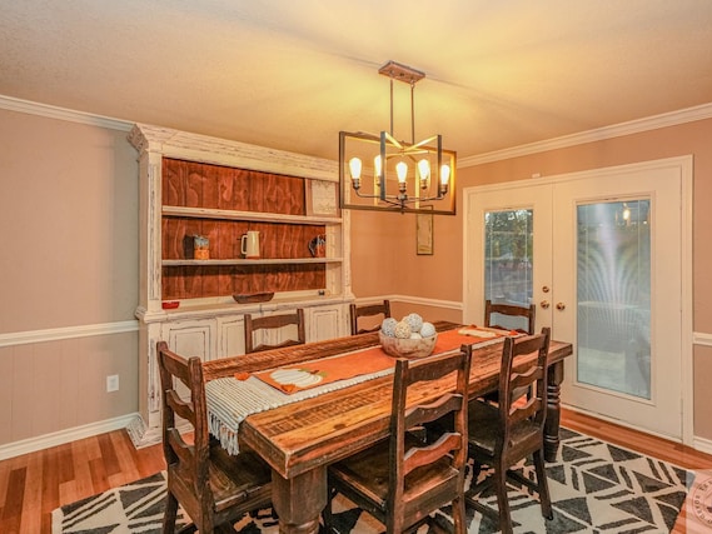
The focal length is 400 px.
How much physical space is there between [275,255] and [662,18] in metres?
3.18

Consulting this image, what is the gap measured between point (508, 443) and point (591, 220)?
2.29 m

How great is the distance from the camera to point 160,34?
1867mm

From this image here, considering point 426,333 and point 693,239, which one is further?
point 693,239

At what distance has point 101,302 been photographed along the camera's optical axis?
10.0 feet

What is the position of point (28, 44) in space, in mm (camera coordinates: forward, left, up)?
(1948, 1592, 1082)

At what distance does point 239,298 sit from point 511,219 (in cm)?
266

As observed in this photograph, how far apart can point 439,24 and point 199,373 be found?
1772mm

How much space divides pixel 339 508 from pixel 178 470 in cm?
93

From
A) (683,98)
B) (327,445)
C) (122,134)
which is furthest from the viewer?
(122,134)

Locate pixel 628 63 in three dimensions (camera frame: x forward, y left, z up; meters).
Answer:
(2.14, -1.46, 1.10)

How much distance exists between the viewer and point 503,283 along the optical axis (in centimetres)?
397

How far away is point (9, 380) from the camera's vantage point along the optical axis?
272 cm

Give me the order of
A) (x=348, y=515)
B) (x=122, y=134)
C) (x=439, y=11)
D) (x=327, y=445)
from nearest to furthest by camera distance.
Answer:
(x=327, y=445)
(x=439, y=11)
(x=348, y=515)
(x=122, y=134)

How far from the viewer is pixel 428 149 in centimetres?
225

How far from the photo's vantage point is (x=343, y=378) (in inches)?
75.1

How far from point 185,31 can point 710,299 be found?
3.65m

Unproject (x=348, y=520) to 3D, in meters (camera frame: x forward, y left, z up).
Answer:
(2.08, 0.04, -1.32)

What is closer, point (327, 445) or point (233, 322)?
point (327, 445)

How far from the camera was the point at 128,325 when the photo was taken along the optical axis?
3.15 metres

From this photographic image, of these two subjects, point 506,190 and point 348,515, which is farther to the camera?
point 506,190

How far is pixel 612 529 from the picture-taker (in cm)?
200

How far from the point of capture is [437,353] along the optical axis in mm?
2359
